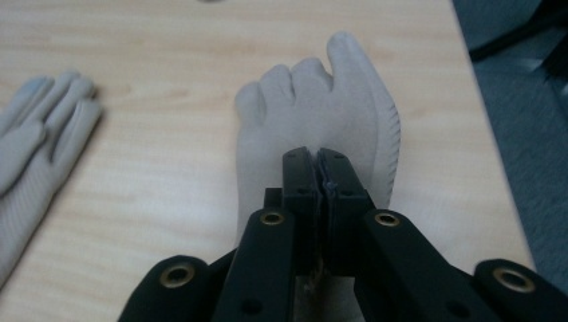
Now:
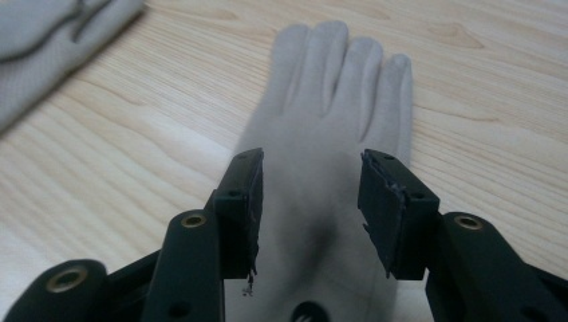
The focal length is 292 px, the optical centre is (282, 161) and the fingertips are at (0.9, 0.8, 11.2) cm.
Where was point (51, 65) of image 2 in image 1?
[39, 190]
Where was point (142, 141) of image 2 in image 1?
[149, 229]
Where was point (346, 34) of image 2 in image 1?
[286, 68]
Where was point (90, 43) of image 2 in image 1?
[66, 158]
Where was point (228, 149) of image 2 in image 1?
[228, 209]
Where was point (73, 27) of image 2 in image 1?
[46, 150]
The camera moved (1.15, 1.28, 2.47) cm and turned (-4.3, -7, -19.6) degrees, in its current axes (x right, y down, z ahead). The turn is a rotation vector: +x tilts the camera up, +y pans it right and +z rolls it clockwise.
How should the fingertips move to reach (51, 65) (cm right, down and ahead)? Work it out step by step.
In image 1: (39, 190)
Lens distortion: small
Without the rotation = (39, 190) rotated by (4.3, 7, 19.6) degrees = (100, 96)
Disparity in x = 100 - 51 = 49 px
Pixels from centre = 100 - 282 = -182 px
Depth = (focal length * move right - pixels from centre * move ahead) / disparity = (292 * 1.15 - (-182) * 2.47) / 49 = (335.8 - (-449.54)) / 49 = 785.34 / 49 = 16.0 cm
Right of the camera: about -12.8 cm
Down from the camera: about -5.4 cm
Offset = (right, down, depth) - fingertips = (-12.8, -5.4, 16.0) - (0.9, 0.8, 11.2) = (-13.7, -6.2, 4.8) cm
Is that point where the fingertips would close? no
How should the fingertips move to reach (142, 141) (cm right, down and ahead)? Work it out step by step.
In image 1: (149, 229)
Lens distortion: small
Without the rotation = (149, 229) rotated by (4.3, 7, 19.6) degrees = (180, 164)
Disparity in x = 180 - 142 = 38 px
Pixels from centre = 180 - 282 = -102 px
Depth = (focal length * move right - pixels from centre * move ahead) / disparity = (292 * 1.15 - (-102) * 2.47) / 38 = (335.8 - (-251.94)) / 38 = 587.74 / 38 = 15.5 cm
Right of the camera = (x - centre x) * depth / focal length = (142 - 282) * 15.5 / 292 = -7.4 cm
Down from the camera = (y - centre y) * depth / focal length = (141 - 161) * 15.5 / 292 = -1.1 cm
Offset = (right, down, depth) - fingertips = (-7.4, -1.1, 15.5) - (0.9, 0.8, 11.2) = (-8.3, -1.9, 4.3) cm
Is that point where the fingertips would close? no
